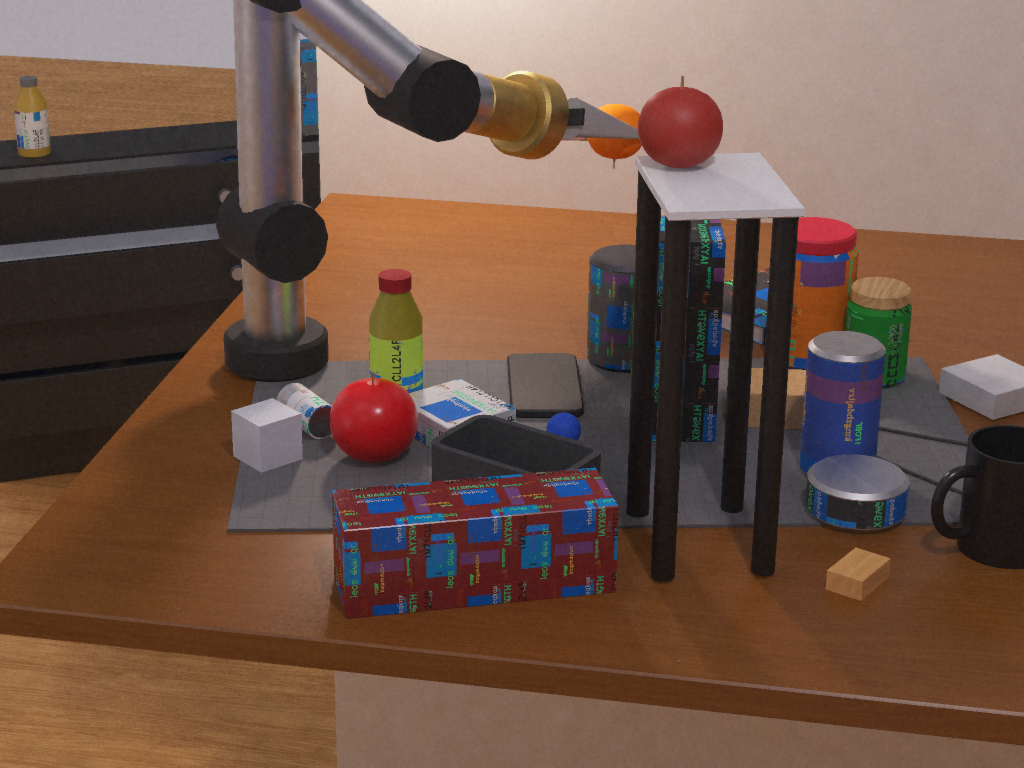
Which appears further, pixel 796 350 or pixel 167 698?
pixel 167 698

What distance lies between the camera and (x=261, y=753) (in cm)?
297.4

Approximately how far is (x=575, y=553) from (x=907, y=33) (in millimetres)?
997

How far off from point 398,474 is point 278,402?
129 millimetres

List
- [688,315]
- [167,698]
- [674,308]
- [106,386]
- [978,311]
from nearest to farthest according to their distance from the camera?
[674,308]
[688,315]
[978,311]
[167,698]
[106,386]

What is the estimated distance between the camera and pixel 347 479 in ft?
5.806

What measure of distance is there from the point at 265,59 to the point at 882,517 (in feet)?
2.274

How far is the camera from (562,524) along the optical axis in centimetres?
156.0

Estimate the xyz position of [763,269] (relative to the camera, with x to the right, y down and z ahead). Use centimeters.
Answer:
(28.2, -12.8, 228.1)

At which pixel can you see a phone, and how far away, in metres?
(544,384), 1.946 metres

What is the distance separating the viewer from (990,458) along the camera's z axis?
1.609 metres

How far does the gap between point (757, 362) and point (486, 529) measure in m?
0.559

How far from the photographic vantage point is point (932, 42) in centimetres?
231.4

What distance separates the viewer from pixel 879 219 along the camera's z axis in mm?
2405

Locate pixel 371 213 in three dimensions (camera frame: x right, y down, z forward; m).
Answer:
(-0.169, -0.205, 2.451)

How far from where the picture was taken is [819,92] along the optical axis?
2.360 meters

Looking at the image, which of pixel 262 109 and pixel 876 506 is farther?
pixel 262 109

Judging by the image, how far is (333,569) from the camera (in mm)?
1625

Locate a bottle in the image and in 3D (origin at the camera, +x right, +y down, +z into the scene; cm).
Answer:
[396,332], at (-10.5, -4.7, 184.7)
